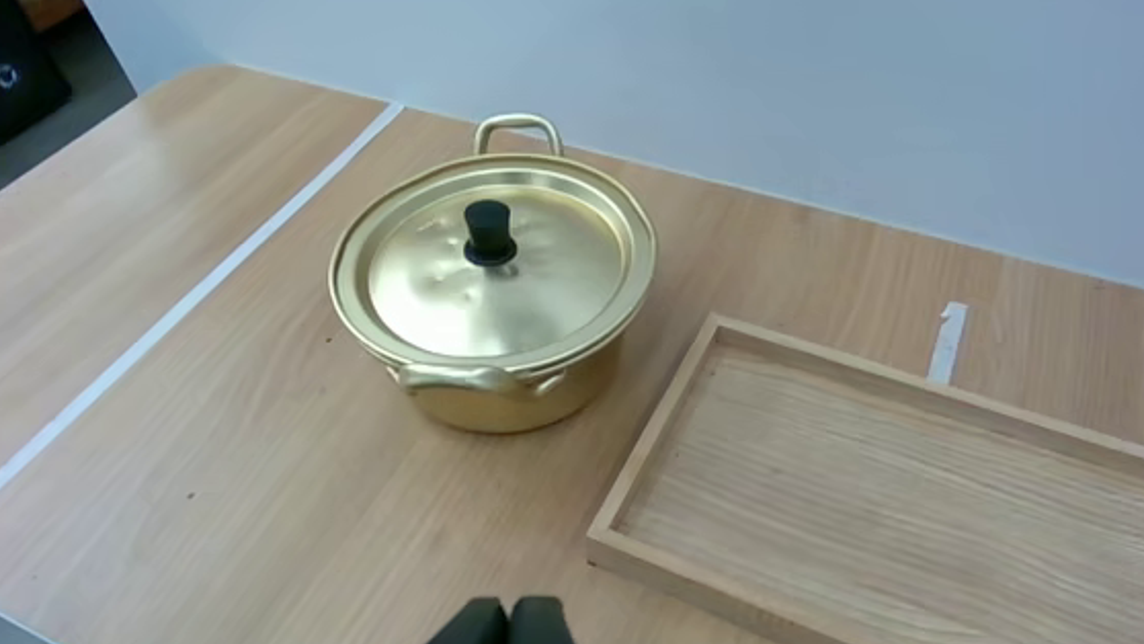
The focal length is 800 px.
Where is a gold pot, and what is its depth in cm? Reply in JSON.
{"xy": [495, 279], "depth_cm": 39.6}
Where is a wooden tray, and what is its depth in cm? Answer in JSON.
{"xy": [1003, 562], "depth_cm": 36.6}
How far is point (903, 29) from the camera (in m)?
0.435
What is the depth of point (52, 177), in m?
0.595
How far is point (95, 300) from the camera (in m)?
0.510
